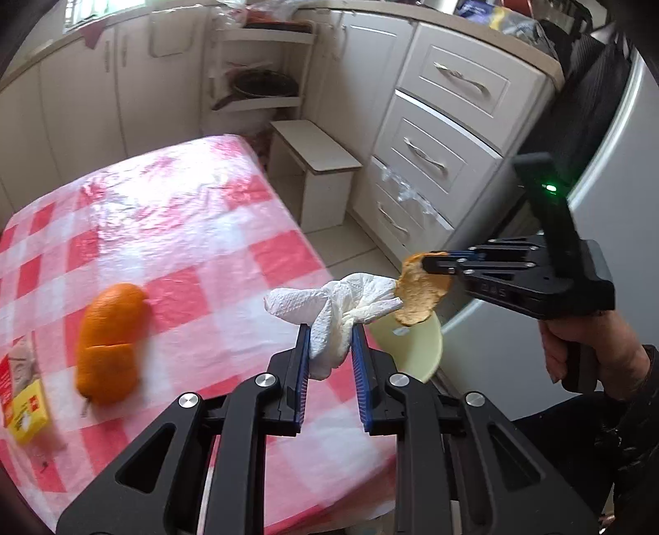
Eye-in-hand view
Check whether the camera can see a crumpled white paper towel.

Yep

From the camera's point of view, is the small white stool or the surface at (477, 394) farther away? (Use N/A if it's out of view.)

The small white stool

